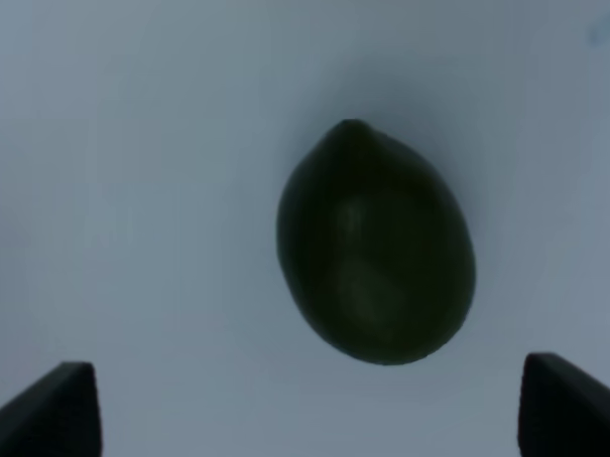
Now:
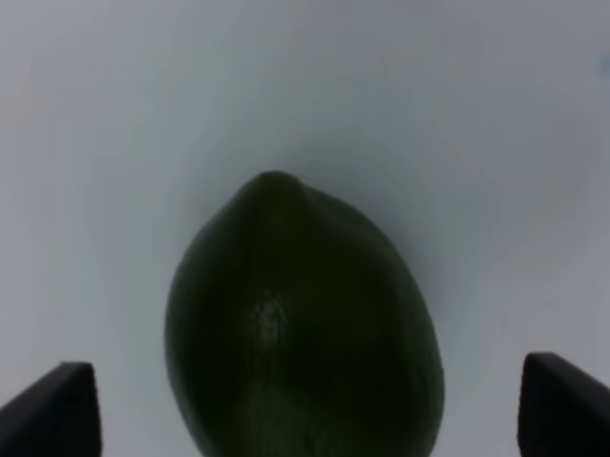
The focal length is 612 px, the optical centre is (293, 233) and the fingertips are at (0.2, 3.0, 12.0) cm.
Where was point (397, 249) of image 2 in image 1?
[442, 175]
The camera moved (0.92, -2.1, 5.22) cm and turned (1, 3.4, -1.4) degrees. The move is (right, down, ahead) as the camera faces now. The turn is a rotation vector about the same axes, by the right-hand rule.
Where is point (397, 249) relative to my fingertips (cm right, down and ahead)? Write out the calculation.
Match in image 1: (442, 175)
Lens distortion: small
Without the rotation = (442, 175) rotated by (-1, -3.4, 1.4) degrees = (405, 190)
Disparity in y = 190 − 249 = -59 px
Pixels from centre = 190 − 233 = -43 px
Depth = (focal length × move down − pixels from centre × move ahead) / disparity = (612 × (-2.1) − (-43) × 5.22) / (-59) = (-1285.2 − (-224.46)) / (-59) = -1060.74 / (-59) = 18.0 cm
Right of the camera = (x − centre x) × depth / focal length = (397 − 293) × 18.0 / 612 = 3.1 cm
Down from the camera = (y − centre y) × depth / focal length = (249 − 233) × 18.0 / 612 = 0.5 cm
Offset = (right, down, depth) − fingertips = (3.1, 0.5, 18.0) − (0.2, 3.0, 12.0) = (2.9, -2.5, 6.0) cm
Would closing now pinch that exact spot? no
